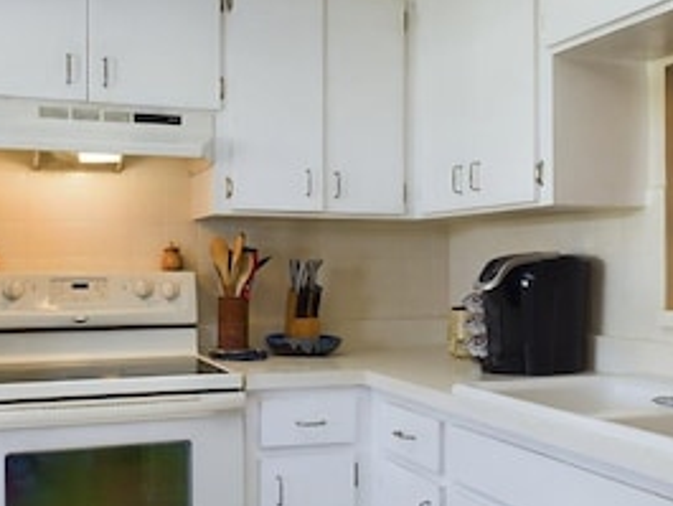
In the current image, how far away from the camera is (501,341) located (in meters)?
2.53

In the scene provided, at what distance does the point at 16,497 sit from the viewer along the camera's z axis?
229 centimetres

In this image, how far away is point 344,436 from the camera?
264cm

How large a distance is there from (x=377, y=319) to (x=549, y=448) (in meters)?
1.60

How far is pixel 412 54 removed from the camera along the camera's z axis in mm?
3084

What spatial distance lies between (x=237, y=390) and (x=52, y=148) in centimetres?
93

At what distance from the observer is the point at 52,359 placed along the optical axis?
9.20ft

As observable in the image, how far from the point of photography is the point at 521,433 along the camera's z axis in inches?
74.0

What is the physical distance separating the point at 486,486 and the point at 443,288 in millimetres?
1504

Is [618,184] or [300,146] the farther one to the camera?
[300,146]

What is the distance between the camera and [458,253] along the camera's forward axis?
11.3 feet

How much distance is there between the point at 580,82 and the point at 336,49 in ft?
3.14

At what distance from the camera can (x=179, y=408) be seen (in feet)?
7.89

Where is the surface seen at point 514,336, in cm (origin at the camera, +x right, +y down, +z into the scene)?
(51, 24, 252)

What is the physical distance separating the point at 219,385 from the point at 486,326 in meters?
0.80

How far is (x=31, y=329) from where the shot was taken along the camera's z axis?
2.80 meters

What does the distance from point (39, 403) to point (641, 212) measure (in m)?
1.72

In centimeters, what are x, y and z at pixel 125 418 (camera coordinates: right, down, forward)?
(-57, 44, 236)

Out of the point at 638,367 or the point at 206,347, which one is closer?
the point at 638,367

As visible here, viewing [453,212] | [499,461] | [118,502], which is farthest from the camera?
[453,212]

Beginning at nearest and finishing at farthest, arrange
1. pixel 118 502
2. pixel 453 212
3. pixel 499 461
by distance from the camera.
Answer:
pixel 499 461, pixel 118 502, pixel 453 212

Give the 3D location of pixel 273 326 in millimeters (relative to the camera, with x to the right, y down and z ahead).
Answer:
(-238, 269, 3219)
